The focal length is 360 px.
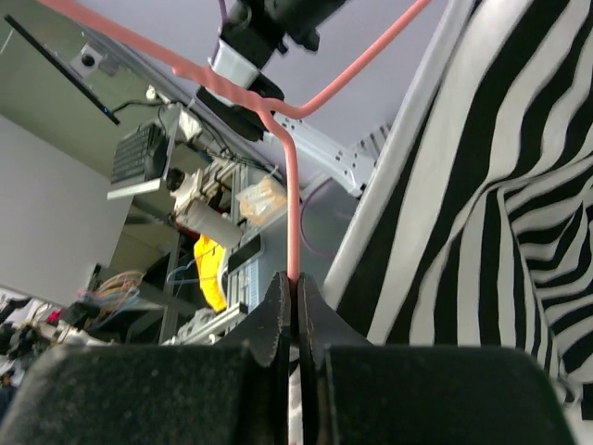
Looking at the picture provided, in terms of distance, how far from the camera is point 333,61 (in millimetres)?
784

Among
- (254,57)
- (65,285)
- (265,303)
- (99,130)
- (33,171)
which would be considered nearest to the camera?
(265,303)

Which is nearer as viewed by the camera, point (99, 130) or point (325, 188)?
point (325, 188)

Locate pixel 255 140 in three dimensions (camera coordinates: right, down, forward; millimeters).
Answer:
(-78, -149, 629)

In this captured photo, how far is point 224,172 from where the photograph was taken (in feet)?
4.70

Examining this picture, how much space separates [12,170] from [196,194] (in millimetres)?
1423

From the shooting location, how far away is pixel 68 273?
6.665ft

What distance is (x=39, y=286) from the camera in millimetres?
1885

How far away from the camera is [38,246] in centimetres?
198.2

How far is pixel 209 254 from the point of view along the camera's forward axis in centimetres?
129.5

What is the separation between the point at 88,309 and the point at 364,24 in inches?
76.64

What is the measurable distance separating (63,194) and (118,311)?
2.753ft

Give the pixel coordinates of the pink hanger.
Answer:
(294, 205)

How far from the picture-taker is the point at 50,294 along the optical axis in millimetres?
1907

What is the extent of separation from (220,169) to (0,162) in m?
1.53

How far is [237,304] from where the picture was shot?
2.970 feet

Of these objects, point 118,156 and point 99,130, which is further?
point 99,130

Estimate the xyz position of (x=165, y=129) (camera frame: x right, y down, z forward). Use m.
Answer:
(-0.300, -0.216, 0.804)
